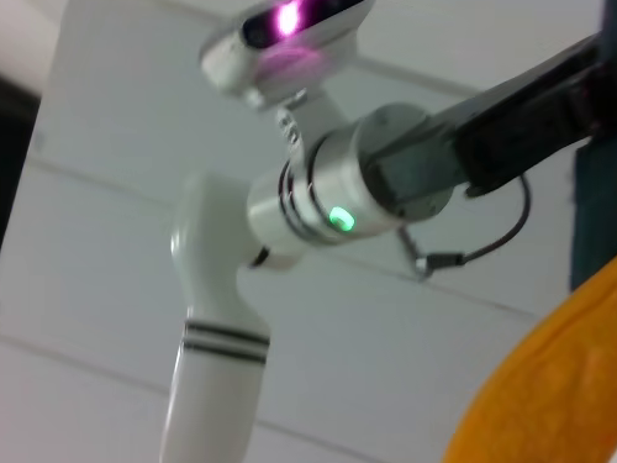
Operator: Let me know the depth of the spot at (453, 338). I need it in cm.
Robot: It's 107 cm away.
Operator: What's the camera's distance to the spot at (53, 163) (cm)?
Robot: Around 111 cm.
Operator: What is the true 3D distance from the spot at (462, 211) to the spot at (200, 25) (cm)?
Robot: Close to 47 cm.
